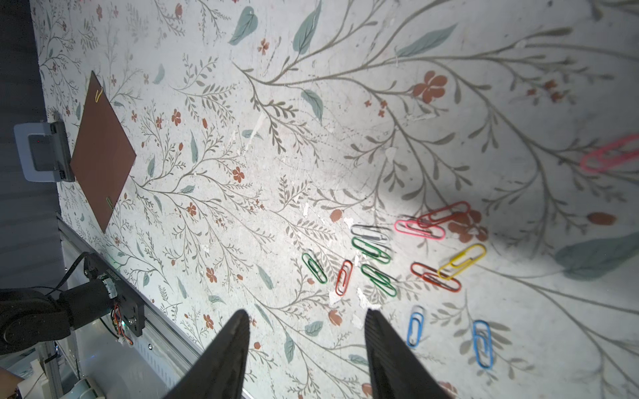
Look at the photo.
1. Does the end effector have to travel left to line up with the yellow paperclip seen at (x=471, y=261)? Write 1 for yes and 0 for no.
0
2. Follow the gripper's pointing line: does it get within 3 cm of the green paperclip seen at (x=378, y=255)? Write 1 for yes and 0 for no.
0
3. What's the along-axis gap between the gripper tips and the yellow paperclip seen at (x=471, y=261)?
Approx. 4 cm.
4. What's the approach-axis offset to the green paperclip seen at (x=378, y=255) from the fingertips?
Approx. 6 cm.
